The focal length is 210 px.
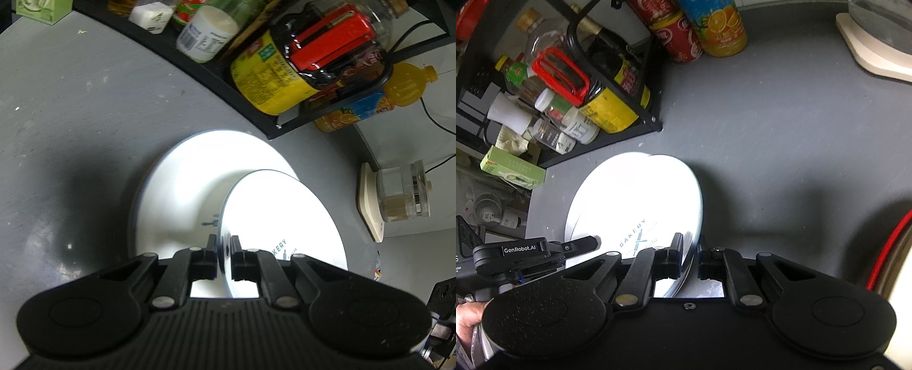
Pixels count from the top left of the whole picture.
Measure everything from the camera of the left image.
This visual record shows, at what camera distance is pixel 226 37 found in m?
0.196

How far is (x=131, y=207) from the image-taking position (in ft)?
0.587

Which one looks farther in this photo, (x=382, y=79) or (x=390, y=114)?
(x=390, y=114)

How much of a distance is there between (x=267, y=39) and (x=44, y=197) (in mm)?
272

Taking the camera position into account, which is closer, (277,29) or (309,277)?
(309,277)

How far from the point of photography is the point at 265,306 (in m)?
0.058

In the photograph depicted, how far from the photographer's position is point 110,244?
0.537 ft

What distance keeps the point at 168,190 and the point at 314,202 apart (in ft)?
0.505

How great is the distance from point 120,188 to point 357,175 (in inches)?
22.00

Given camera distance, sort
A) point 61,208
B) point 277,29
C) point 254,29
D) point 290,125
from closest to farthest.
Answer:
1. point 61,208
2. point 277,29
3. point 254,29
4. point 290,125

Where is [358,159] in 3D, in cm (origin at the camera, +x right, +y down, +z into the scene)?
(38.6, -9.2, 52.7)

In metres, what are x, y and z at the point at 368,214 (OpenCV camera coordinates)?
(0.366, 0.059, 0.454)

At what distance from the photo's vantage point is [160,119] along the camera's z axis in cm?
20.8

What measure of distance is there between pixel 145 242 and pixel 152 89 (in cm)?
16.3

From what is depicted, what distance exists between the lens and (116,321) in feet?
0.152

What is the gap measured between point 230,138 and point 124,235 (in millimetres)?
138

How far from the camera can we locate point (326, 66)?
0.616ft

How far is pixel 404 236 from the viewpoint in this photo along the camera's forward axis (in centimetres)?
88.2

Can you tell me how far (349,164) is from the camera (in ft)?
1.568

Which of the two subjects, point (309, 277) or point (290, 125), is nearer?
point (309, 277)

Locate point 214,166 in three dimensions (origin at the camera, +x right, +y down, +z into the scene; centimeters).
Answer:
(-1.0, -2.3, 19.9)

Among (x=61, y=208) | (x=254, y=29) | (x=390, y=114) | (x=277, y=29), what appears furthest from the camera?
(x=390, y=114)

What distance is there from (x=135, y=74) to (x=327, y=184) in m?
0.375
